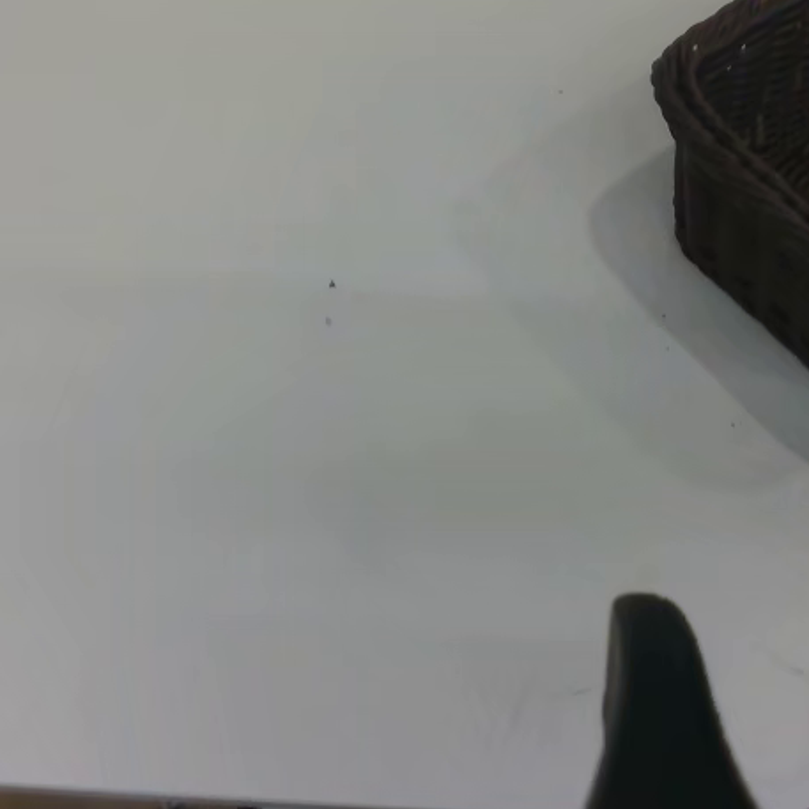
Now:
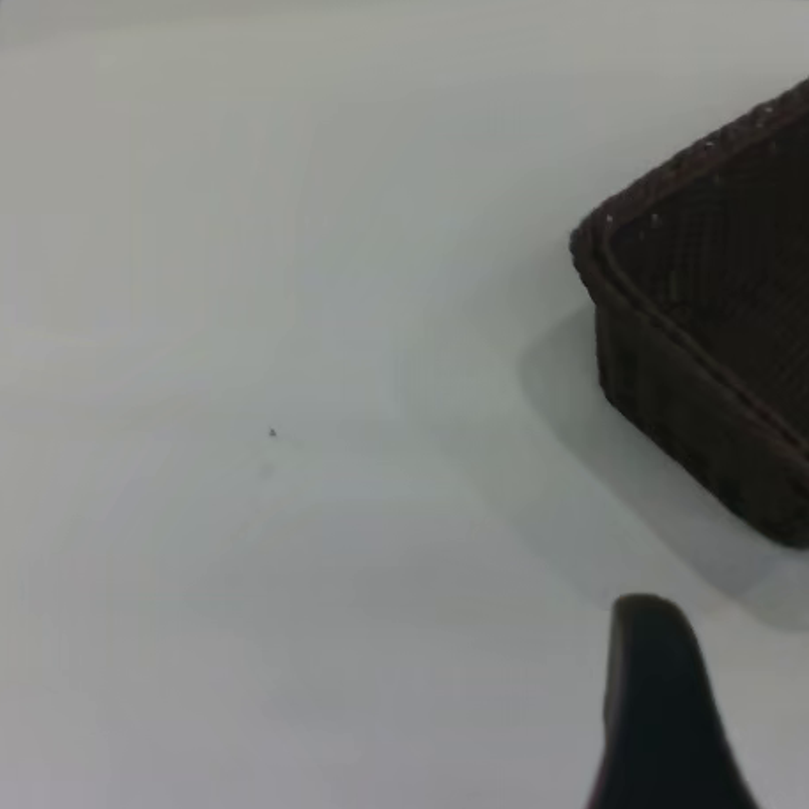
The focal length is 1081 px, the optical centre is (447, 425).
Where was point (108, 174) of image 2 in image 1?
[157, 13]
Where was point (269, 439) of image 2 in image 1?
[328, 294]
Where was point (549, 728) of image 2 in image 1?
[615, 589]
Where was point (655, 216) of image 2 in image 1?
[745, 47]
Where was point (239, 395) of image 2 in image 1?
[296, 248]
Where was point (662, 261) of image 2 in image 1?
[750, 99]
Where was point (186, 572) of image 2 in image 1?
[245, 427]
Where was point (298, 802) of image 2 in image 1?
[360, 655]
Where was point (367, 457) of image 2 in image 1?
[428, 313]
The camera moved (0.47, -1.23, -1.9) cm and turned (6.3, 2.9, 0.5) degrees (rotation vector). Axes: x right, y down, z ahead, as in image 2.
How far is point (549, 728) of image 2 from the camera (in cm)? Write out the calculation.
Same point in image 1: (615, 589)
Lens distortion: small
Without the rotation = (615, 589) rotated by (-6.3, -2.9, -0.5) degrees = (564, 710)
Disparity in y = 710 - 728 = -18 px
Pixels from centre = 710 - 425 = 285 px
Depth = (focal length · move down - pixels from centre · move ahead) / disparity = (1081 · (-1.23) - 285 · (-1.9)) / (-18) = (-1329.63 - (-541.5)) / (-18) = -788.13 / (-18) = 43.8 cm
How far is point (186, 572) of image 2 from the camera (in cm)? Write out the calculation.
Same point in image 1: (245, 427)
Lens distortion: small
Without the rotation = (245, 427) rotated by (-6.3, -2.9, -0.5) degrees = (187, 549)
Disparity in y = 549 - 572 = -23 px
Pixels from centre = 549 - 425 = 124 px
Depth = (focal length · move down - pixels from centre · move ahead) / disparity = (1081 · (-1.23) - 124 · (-1.9)) / (-23) = (-1329.63 - (-235.6)) / (-23) = -1094.03 / (-23) = 47.6 cm
